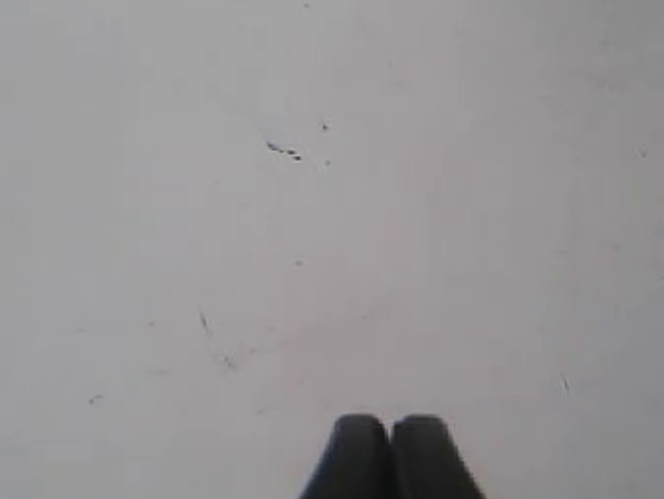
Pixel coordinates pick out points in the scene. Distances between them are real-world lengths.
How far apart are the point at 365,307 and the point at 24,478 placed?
9.5 centimetres

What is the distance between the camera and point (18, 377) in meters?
0.263

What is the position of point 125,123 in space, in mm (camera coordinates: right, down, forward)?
(-69, -42, 330)

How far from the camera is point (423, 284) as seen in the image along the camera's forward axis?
0.887 ft

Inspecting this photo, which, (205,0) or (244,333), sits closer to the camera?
(244,333)

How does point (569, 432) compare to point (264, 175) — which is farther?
point (264, 175)

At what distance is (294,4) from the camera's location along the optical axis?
368mm

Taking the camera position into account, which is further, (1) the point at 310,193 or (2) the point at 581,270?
(1) the point at 310,193

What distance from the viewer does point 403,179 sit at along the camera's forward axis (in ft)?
0.983

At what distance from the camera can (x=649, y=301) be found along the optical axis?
0.850 ft

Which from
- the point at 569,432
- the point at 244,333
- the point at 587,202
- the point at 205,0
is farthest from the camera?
the point at 205,0

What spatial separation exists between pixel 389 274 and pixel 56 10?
189mm

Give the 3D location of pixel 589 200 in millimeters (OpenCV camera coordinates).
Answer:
(76, -14, 286)

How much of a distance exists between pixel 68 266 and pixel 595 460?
157 mm

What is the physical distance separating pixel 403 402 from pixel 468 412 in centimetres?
1.6

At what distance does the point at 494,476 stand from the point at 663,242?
0.090 meters

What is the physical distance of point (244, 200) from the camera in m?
0.299

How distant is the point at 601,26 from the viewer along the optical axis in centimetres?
34.3

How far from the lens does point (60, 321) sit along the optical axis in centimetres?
27.4

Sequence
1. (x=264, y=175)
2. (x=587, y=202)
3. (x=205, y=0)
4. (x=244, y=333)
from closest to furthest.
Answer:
(x=244, y=333), (x=587, y=202), (x=264, y=175), (x=205, y=0)

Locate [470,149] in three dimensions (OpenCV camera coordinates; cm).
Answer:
(4.4, -3.2, 30.6)

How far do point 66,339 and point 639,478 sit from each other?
0.153 m

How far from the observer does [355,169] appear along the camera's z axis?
30.4 centimetres
